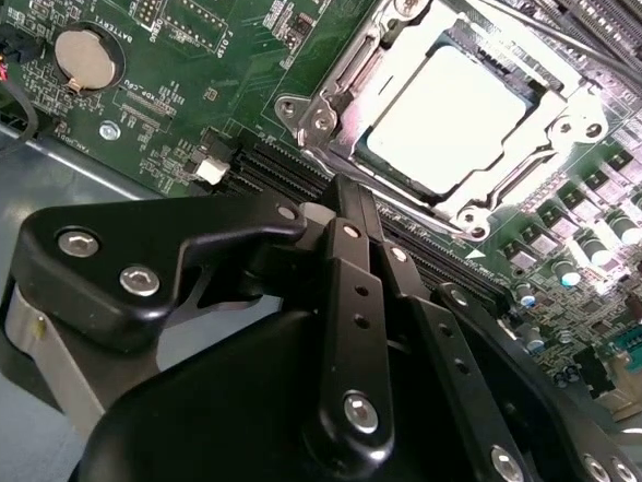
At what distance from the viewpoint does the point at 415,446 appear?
7.1 centimetres

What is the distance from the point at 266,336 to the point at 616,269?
0.590ft

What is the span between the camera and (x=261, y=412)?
0.211 feet

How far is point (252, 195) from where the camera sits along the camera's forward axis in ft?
0.368

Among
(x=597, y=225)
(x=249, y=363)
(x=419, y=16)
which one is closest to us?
(x=249, y=363)

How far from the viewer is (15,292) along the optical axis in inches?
2.82

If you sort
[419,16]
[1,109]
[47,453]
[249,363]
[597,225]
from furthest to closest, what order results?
[47,453] → [597,225] → [1,109] → [419,16] → [249,363]

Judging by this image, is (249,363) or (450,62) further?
(450,62)

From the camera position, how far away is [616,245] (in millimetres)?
180

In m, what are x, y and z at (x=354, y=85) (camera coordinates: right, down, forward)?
(0.011, -0.051, 0.142)

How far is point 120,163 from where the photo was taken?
17.2cm

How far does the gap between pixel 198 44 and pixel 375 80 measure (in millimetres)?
60

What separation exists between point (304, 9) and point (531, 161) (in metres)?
0.095

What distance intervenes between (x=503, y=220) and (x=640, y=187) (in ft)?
0.167

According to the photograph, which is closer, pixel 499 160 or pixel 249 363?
pixel 249 363

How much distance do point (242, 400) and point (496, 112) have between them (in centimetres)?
12.5

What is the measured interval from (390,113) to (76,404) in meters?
0.121

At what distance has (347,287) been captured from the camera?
0.090 m

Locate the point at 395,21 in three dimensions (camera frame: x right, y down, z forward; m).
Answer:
(0.023, -0.067, 0.131)

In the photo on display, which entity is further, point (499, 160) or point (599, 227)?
point (599, 227)

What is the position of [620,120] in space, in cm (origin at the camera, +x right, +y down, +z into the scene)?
(10.5, -4.2, 15.1)

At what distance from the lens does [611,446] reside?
0.086m

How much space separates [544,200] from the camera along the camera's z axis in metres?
0.173
